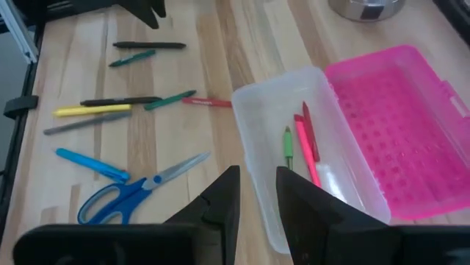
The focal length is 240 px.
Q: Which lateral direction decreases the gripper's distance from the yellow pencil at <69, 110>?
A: left
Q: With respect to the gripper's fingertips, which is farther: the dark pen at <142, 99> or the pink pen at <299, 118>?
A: dark pen
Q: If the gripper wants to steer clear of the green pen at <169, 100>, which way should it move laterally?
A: right
